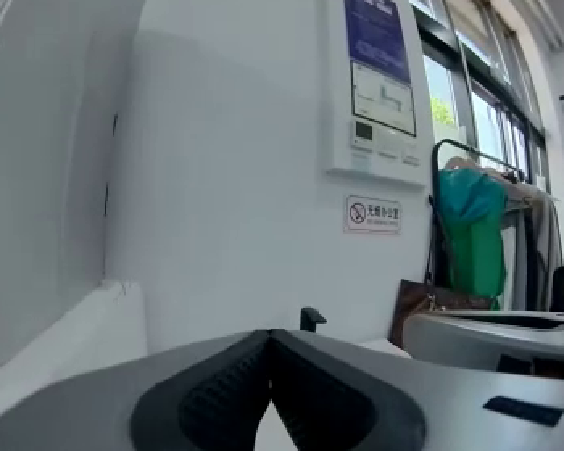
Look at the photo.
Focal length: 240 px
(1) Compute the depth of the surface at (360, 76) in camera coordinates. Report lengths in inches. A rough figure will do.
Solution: 28 inches
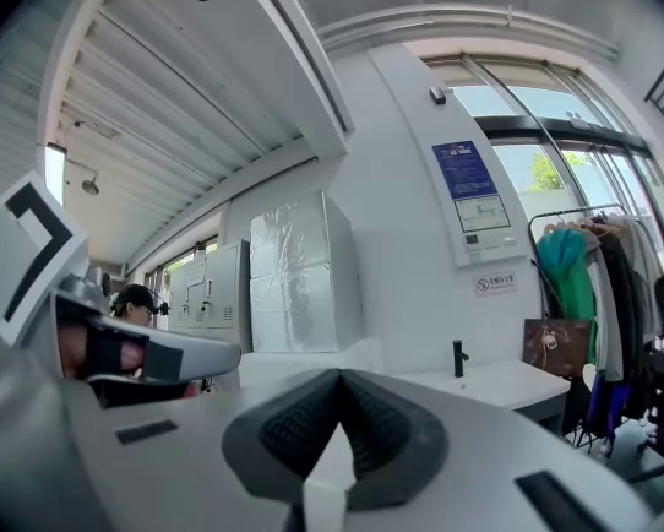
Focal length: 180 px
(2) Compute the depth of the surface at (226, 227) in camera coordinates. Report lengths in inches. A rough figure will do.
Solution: 68 inches
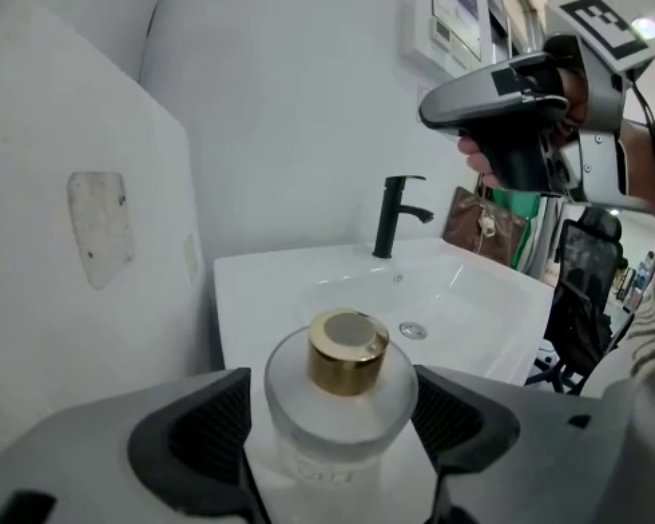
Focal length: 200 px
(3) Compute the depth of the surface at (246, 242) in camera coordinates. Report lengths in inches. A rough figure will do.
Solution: 15 inches
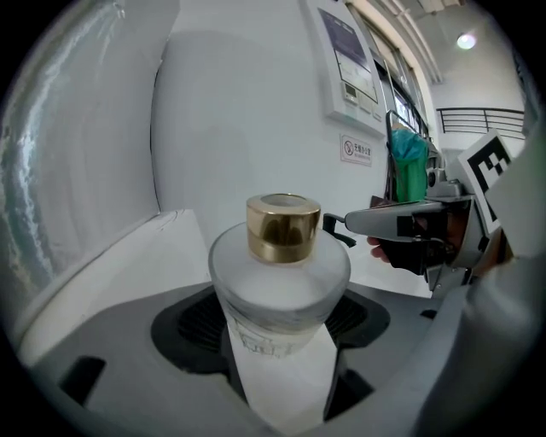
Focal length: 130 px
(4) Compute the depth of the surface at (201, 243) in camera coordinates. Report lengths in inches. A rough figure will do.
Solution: 13 inches
